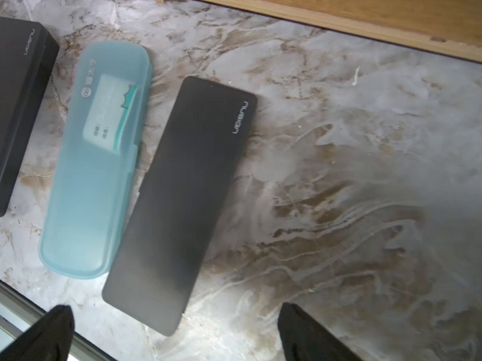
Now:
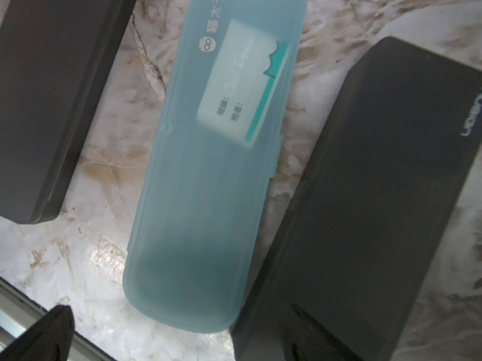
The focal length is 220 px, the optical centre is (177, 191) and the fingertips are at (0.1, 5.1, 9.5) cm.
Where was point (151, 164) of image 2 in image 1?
[55, 172]
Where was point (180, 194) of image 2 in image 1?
[72, 189]
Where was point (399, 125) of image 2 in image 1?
[195, 130]
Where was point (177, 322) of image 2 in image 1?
[72, 273]
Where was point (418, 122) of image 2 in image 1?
[207, 127]
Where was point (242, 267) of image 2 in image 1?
[109, 231]
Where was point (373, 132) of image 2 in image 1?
[180, 137]
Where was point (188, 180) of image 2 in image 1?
[77, 179]
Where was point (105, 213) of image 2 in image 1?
[34, 208]
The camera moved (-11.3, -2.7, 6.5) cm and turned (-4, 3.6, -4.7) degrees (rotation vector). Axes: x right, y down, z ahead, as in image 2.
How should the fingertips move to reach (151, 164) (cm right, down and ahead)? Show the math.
Match in image 1: (55, 172)
Lens distortion: small
Corrected for the turn = (55, 172) rotated by (4, -3.6, 4.7) degrees = (38, 144)
Parallax in x = 38 - 151 = -113 px
Pixels from centre = 38 - 177 = -139 px
Depth = (focal length * move right - pixels from centre * move ahead) / parallax = (220 * (-11.3) - (-139) * 6.5) / (-113) = (-2486 - (-903.5)) / (-113) = -1582.5 / (-113) = 14.0 cm
Right of the camera = (x - centre x) * depth / focal length = (151 - 177) * 14.0 / 220 = -1.7 cm
Down from the camera = (y - centre y) * depth / focal length = (164 - 191) * 14.0 / 220 = -1.7 cm
Offset = (right, down, depth) - fingertips = (-1.7, -1.7, 14.0) - (0.1, 5.1, 9.5) = (-1.8, -6.8, 4.5) cm
Between the fingers? no
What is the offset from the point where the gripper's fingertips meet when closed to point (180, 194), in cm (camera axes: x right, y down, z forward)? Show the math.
Match in image 1: (72, 189)
Lens distortion: small
Corrected for the turn = (72, 189) rotated by (4, -3.6, 4.7) degrees = (55, 164)
Parallax in x = 55 - 180 = -125 px
Pixels from centre = 55 - 177 = -122 px
Depth = (focal length * move right - pixels from centre * move ahead) / parallax = (220 * (-11.3) - (-122) * 6.5) / (-125) = (-2486 - (-793)) / (-125) = -1693 / (-125) = 13.5 cm
Right of the camera = (x - centre x) * depth / focal length = (180 - 177) * 13.5 / 220 = 0.2 cm
Down from the camera = (y - centre y) * depth / focal length = (194 - 191) * 13.5 / 220 = 0.2 cm
Offset = (right, down, depth) - fingertips = (0.2, 0.2, 13.5) - (0.1, 5.1, 9.5) = (0.1, -4.9, 4.0) cm
Between the fingers? no
